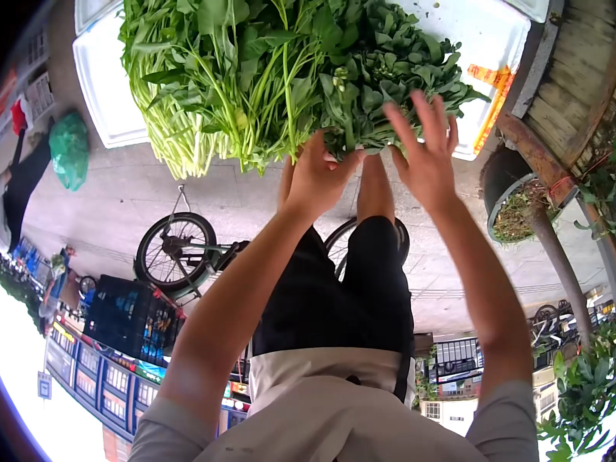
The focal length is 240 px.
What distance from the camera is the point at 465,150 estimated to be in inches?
19.96

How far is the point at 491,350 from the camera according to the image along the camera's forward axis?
0.758 ft

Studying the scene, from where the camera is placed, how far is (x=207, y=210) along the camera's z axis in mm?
1328

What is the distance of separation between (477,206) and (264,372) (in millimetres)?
1283

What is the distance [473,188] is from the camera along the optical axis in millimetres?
976

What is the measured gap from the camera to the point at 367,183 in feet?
2.349

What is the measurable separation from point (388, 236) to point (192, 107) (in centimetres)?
50.6

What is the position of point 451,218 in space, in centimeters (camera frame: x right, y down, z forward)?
(21.9, -1.9, 31.7)

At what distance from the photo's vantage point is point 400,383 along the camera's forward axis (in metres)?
0.370

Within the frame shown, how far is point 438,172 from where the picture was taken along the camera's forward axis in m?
0.312

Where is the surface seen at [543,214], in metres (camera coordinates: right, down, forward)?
(0.988, -0.076, 0.632)

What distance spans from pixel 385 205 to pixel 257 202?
74.7 centimetres

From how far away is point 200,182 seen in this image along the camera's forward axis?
1.179m

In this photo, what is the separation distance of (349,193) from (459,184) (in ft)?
1.804

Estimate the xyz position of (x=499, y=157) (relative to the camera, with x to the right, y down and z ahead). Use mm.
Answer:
(807, -323, 736)

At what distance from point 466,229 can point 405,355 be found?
26.6 cm

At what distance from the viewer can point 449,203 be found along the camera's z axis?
319 millimetres

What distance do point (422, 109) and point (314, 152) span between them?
171mm
